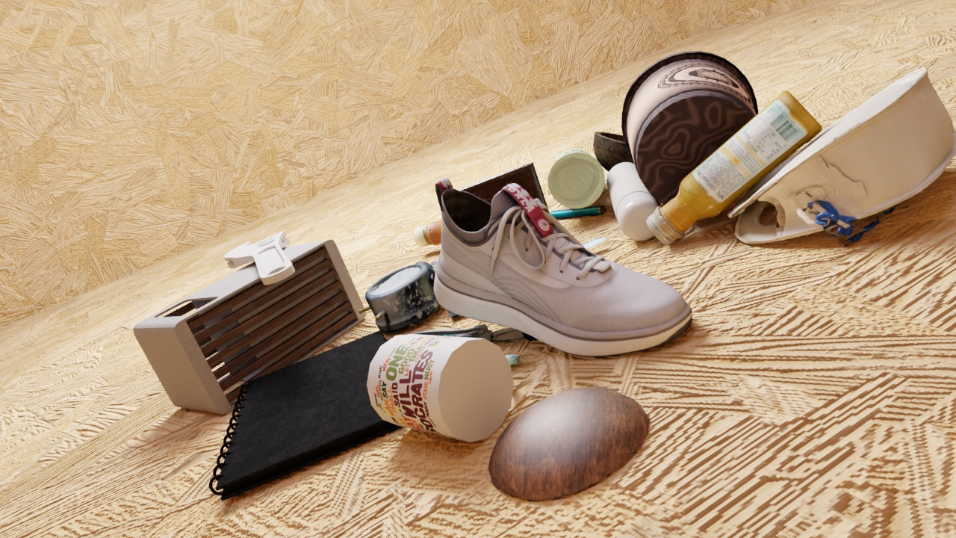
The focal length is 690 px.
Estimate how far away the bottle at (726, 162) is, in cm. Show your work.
Edges: (655, 237), (804, 109)
Actual span across the line of sight: about 20.1 cm
Span in the image = sqrt((804 - 655)^2 + (237 - 109)^2) = 196 px
Depth = focal length * actual span / span in the image = 690 * 20.1 / 196 = 70.8 cm
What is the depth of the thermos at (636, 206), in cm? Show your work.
Edges: (618, 163), (647, 240)
Actual span across the line of sight: about 10.3 cm
Span in the image = sqrt((647 - 618)^2 + (240 - 163)^2) = 82 px
Depth = focal length * actual span / span in the image = 690 * 10.3 / 82 = 86.7 cm
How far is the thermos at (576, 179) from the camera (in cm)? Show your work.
Edges: (576, 149), (576, 208)
Actual span across the line of sight: about 8.8 cm
Span in the image = 208 - 149 = 59 px
Depth = focal length * actual span / span in the image = 690 * 8.8 / 59 = 102.9 cm
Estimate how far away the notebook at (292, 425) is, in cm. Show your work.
Edges: (211, 490), (383, 335)
Actual span across the line of sight: about 22.5 cm
Span in the image = sqrt((383 - 211)^2 + (490 - 335)^2) = 232 px
Depth = focal length * actual span / span in the image = 690 * 22.5 / 232 = 66.9 cm
